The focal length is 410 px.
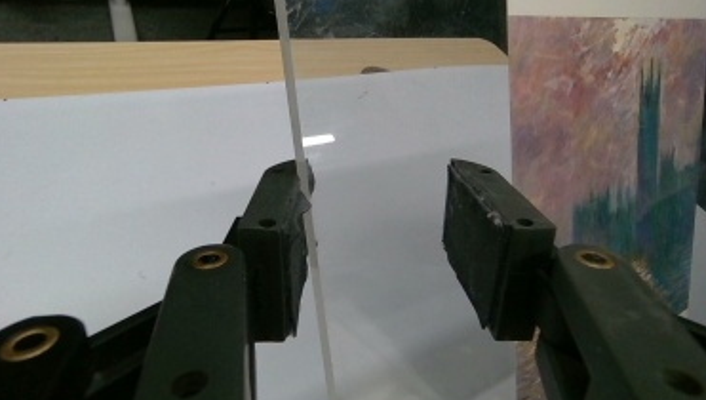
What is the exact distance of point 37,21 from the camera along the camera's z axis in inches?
50.80

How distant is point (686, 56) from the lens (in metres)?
0.176

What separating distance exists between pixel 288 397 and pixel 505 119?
0.180 metres

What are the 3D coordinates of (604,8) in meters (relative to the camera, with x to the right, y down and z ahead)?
(0.088, -0.067, 0.143)

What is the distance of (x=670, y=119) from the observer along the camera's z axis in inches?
6.95

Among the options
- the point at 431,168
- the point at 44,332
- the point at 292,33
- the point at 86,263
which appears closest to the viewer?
the point at 44,332

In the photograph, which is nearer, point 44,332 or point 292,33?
point 44,332

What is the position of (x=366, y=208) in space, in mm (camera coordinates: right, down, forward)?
(3, 2, 107)

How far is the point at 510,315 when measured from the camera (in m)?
0.082

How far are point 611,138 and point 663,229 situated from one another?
55 millimetres

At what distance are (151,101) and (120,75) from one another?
6.6 centimetres

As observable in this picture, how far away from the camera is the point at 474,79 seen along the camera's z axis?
0.387ft

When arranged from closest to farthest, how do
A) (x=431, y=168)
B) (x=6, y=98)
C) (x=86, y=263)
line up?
1. (x=431, y=168)
2. (x=86, y=263)
3. (x=6, y=98)

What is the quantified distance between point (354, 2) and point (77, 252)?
8.95 inches

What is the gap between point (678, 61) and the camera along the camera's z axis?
0.571ft

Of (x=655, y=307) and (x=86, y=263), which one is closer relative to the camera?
(x=655, y=307)

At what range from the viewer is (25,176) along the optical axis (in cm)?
25.8

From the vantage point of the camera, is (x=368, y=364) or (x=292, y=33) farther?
(x=368, y=364)

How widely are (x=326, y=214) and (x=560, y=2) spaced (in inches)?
4.02

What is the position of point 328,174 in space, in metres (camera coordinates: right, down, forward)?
(-0.006, -0.006, 0.101)

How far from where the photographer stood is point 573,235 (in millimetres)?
154

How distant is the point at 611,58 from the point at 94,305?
0.891 feet

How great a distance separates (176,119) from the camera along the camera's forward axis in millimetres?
325
